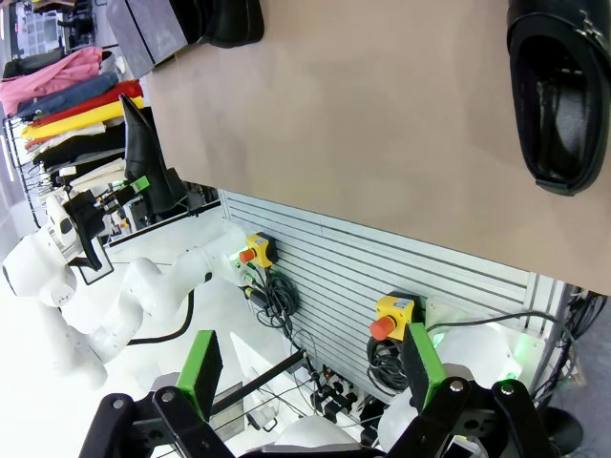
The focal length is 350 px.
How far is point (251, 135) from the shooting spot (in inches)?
24.79

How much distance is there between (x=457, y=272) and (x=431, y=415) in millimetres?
524

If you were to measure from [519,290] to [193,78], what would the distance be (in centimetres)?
78.8

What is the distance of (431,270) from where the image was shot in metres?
0.600

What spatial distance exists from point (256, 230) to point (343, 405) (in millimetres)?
600

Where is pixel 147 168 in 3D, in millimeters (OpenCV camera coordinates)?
(-328, -139, 662)

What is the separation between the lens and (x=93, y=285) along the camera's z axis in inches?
45.54

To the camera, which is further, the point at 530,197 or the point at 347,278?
the point at 347,278

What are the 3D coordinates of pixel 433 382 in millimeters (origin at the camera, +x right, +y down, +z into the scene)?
(39, 45, 95)

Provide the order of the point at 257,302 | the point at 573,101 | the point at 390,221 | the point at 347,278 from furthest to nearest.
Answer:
the point at 257,302
the point at 347,278
the point at 390,221
the point at 573,101

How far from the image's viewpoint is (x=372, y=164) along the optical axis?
44.0cm

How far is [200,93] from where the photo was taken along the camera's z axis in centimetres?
72.7

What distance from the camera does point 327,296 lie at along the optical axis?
2.957ft

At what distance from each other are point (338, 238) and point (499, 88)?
531 mm

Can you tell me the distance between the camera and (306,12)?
407 mm

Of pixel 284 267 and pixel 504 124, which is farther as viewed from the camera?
pixel 284 267

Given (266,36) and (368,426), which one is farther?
(368,426)

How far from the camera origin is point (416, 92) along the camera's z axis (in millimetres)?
347

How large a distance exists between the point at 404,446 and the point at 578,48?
9.13 inches

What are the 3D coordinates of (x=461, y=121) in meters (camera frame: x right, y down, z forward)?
(0.161, -0.118, 0.322)

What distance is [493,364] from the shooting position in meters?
0.505

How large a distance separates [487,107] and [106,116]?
191.1 centimetres

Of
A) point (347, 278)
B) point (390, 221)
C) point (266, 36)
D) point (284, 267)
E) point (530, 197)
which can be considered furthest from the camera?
point (284, 267)
